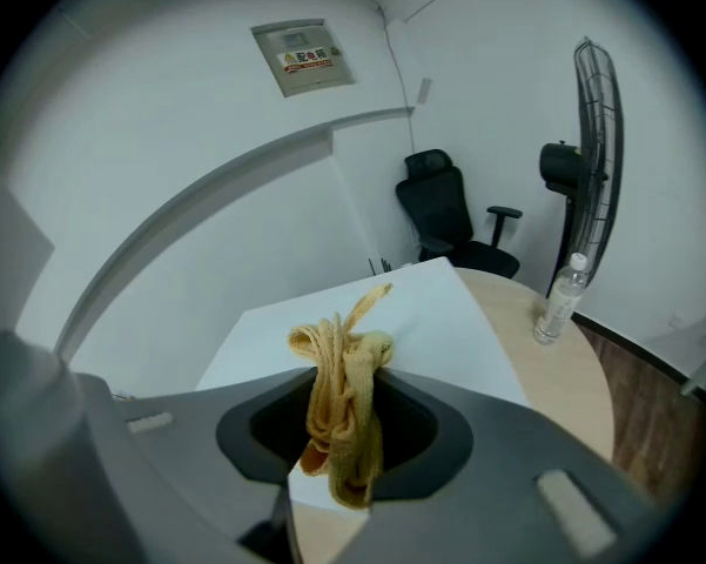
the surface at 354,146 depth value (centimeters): 91.8
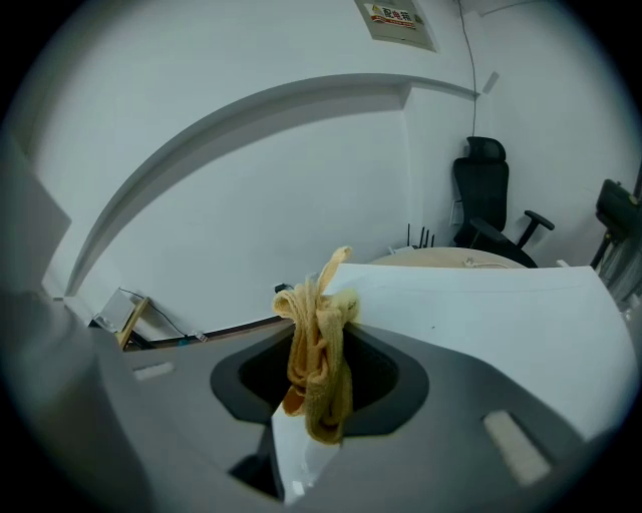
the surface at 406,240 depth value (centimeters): 111.2
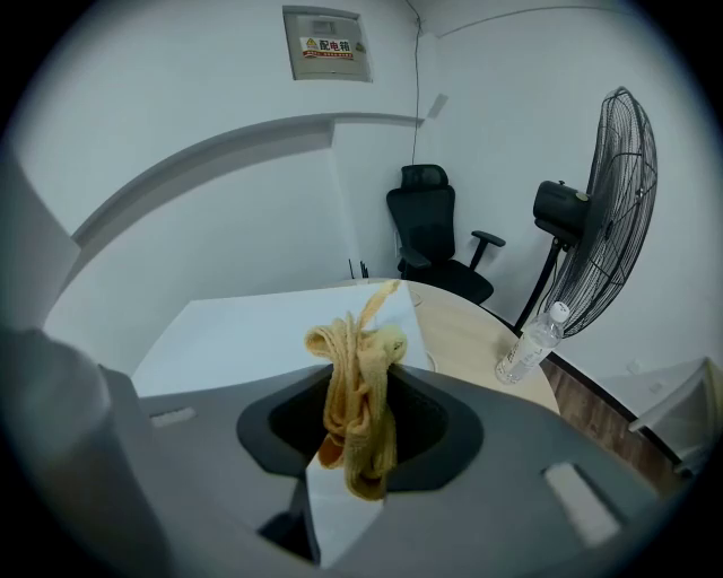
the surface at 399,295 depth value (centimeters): 20.2
